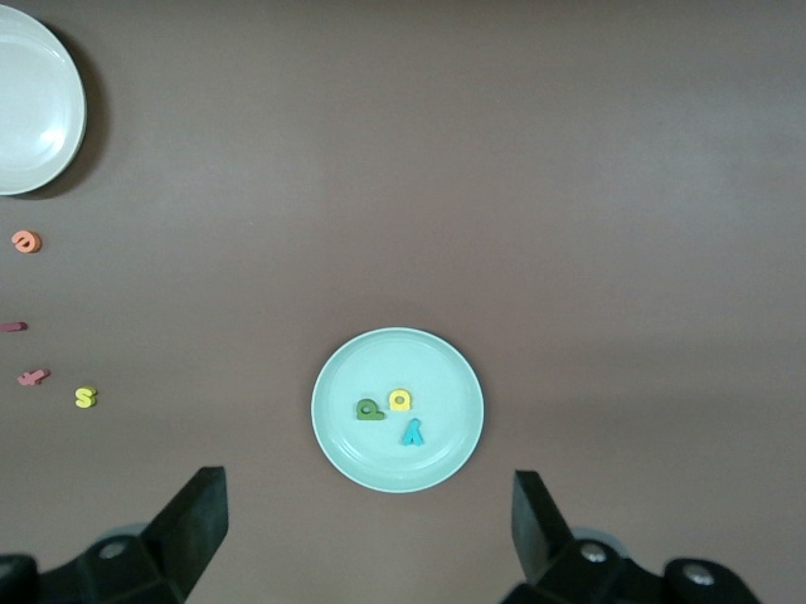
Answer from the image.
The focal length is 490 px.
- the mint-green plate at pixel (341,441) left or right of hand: left
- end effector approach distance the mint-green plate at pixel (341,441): 406 mm
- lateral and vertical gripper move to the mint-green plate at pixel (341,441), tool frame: 62 mm to the left / 153 mm down
